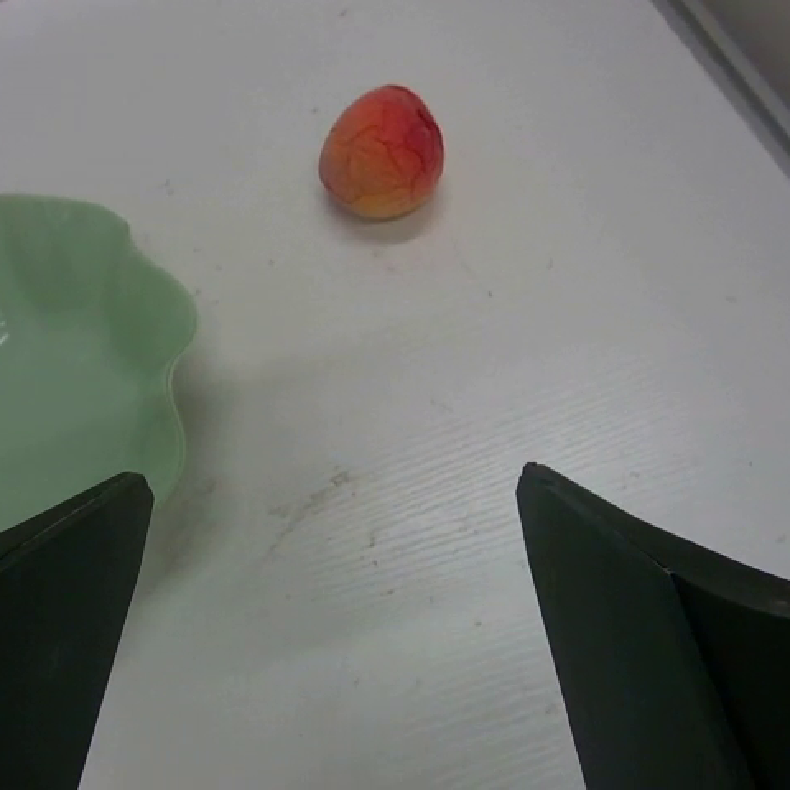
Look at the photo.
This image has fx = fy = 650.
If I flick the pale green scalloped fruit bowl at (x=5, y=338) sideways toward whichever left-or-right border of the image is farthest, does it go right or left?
right
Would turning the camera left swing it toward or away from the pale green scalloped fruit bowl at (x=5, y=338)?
toward
